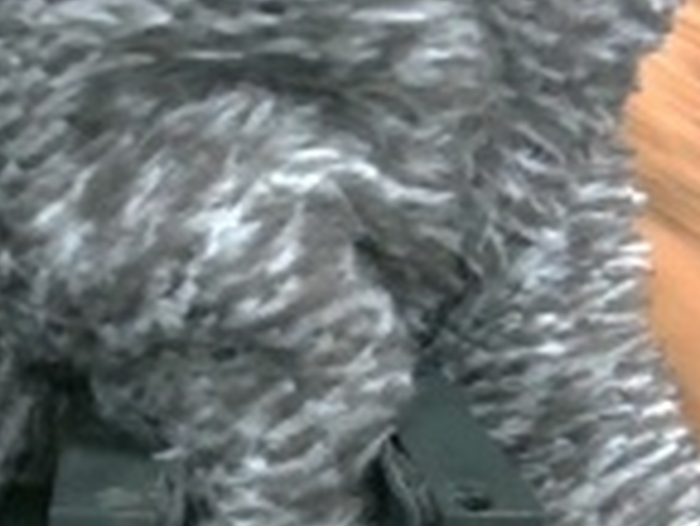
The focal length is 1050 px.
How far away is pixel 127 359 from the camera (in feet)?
0.264

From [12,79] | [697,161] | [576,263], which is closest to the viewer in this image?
[12,79]

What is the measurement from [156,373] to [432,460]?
0.022m

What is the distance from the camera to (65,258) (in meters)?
0.077

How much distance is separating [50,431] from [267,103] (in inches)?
1.36

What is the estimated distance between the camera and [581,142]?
0.293ft

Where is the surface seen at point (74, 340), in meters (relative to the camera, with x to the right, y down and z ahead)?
(-0.021, 0.006, 0.080)

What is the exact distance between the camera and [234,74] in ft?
0.258

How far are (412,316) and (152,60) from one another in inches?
1.17

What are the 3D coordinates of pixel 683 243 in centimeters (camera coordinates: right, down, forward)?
(7.8, -0.4, 27.2)

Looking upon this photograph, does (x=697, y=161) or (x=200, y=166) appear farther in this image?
(x=697, y=161)

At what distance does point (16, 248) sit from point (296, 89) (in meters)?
0.024

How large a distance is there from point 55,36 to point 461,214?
0.034 m

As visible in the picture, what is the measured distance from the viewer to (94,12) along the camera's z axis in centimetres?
7.4

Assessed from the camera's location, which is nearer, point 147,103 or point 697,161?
point 147,103

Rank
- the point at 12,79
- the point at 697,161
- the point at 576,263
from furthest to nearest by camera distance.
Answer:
the point at 697,161 > the point at 576,263 > the point at 12,79

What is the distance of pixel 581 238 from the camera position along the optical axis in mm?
94

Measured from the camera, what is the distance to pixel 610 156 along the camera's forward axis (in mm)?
92

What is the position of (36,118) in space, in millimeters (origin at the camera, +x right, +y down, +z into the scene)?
(-23, -11, 76)

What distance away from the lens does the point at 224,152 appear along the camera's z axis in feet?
0.259

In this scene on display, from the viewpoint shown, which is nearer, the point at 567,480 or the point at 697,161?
the point at 567,480

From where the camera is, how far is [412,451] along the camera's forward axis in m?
0.082
